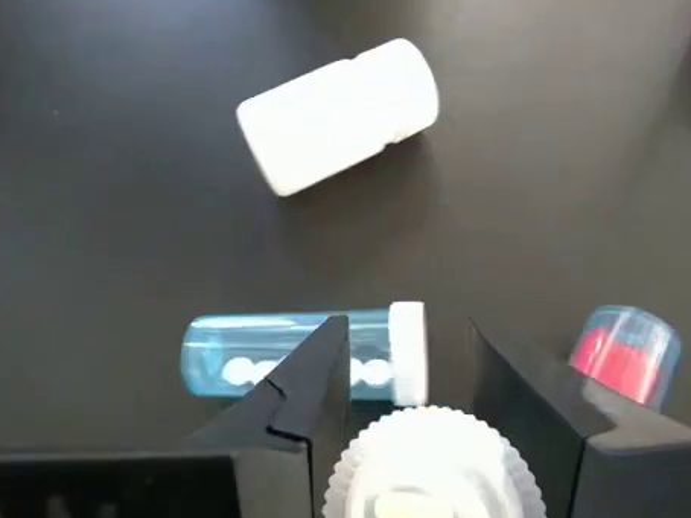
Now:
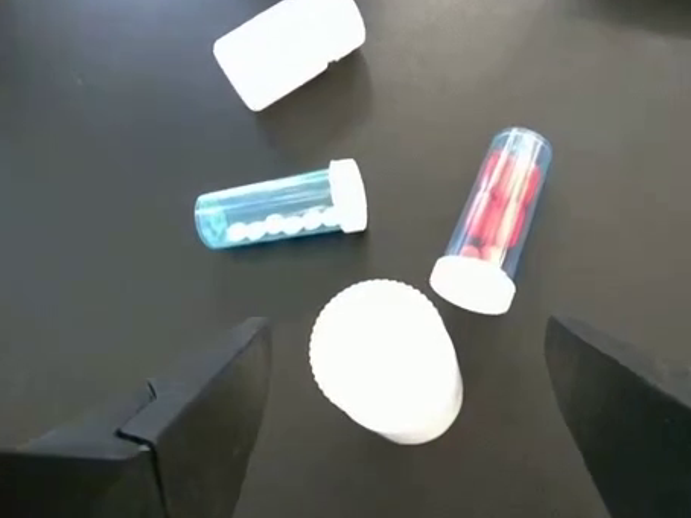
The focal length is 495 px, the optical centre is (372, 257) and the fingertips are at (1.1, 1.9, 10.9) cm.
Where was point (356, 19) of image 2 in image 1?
[429, 96]
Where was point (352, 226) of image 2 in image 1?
[405, 398]
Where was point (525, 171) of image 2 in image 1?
[652, 368]
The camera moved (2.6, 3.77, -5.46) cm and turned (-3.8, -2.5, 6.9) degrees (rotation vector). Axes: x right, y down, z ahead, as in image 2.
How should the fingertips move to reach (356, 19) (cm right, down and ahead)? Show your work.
Match in image 1: (429, 96)
Lens distortion: small
Without the rotation = (429, 96) rotated by (3.8, 2.5, -6.9) degrees = (430, 51)
Parallax in x = 430 - 356 = 74 px
Pixels from centre = 430 - 372 = 58 px
Depth = (focal length * move right - pixels from centre * move ahead) / parallax = (495 * 2.6 - 58 * (-5.46)) / 74 = (1287 - (-316.68)) / 74 = 1603.68 / 74 = 21.7 cm
Right of the camera = (x - centre x) * depth / focal length = (356 - 372) * 21.7 / 495 = -0.7 cm
Down from the camera = (y - centre y) * depth / focal length = (19 - 257) * 21.7 / 495 = -10.4 cm
Offset = (right, down, depth) - fingertips = (-0.7, -10.4, 21.7) - (1.1, 1.9, 10.9) = (-1.8, -12.3, 10.8) cm
Is that point where the fingertips would close? no
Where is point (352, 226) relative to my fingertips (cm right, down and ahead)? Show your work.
Match in image 1: (405, 398)
Lens distortion: small
Without the rotation = (405, 398) rotated by (3.8, 2.5, -6.9) degrees = (441, 358)
Parallax in y = 358 - 226 = 132 px
Pixels from centre = 358 - 257 = 101 px
Depth = (focal length * move down - pixels from centre * move ahead) / parallax = (495 * 3.77 - 101 * (-5.46)) / 132 = (1866.15 - (-551.46)) / 132 = 2417.61 / 132 = 18.3 cm
Right of the camera = (x - centre x) * depth / focal length = (352 - 372) * 18.3 / 495 = -0.7 cm
Down from the camera = (y - centre y) * depth / focal length = (226 - 257) * 18.3 / 495 = -1.1 cm
Offset = (right, down, depth) - fingertips = (-0.7, -1.1, 18.3) - (1.1, 1.9, 10.9) = (-1.8, -3.0, 7.4) cm
Is that point where the fingertips would close? no
